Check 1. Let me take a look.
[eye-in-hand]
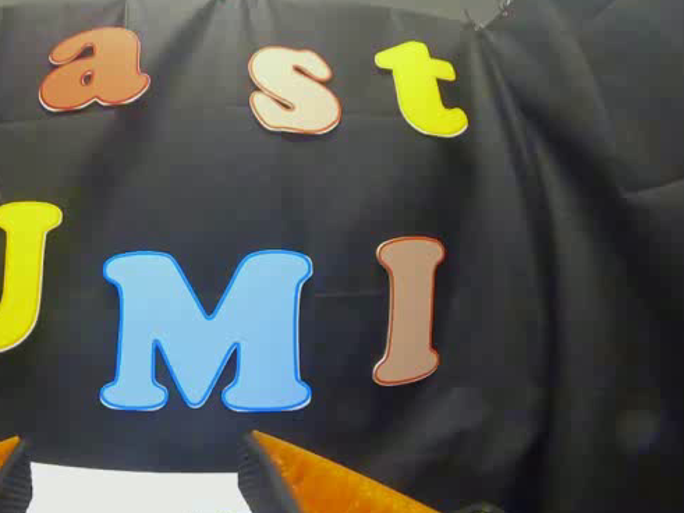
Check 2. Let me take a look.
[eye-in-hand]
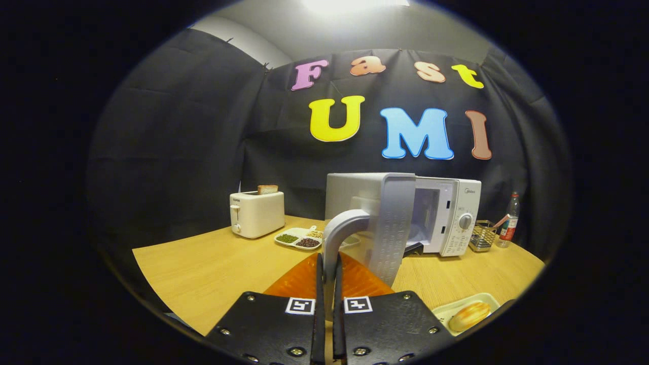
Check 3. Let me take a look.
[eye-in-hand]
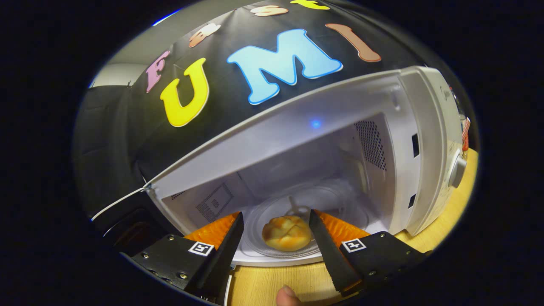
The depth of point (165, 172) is 10.5 cm.
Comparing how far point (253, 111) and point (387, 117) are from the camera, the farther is point (253, 111).
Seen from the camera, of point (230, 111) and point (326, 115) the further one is point (230, 111).
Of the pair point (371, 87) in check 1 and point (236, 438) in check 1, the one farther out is point (371, 87) in check 1.
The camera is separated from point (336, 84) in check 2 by 78.5 cm.
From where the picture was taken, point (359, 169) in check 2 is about 74.8 cm away.
